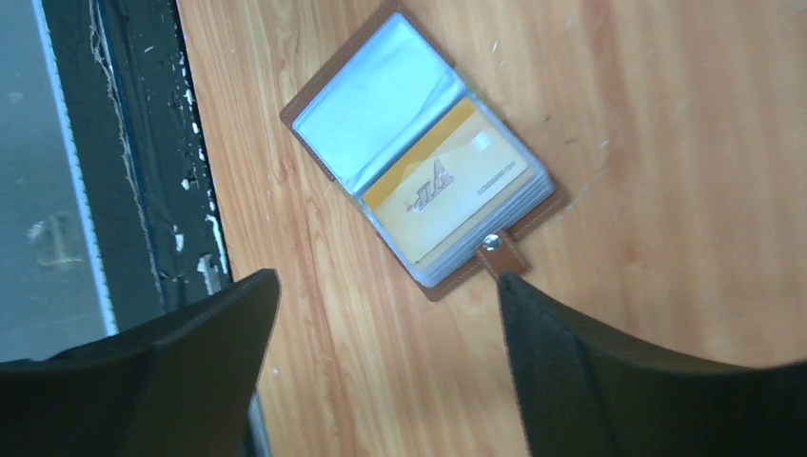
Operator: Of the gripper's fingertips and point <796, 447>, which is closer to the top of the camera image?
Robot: the gripper's fingertips
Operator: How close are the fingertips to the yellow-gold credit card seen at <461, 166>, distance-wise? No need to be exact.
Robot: approximately 10cm
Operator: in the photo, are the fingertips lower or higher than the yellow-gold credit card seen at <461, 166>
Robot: lower
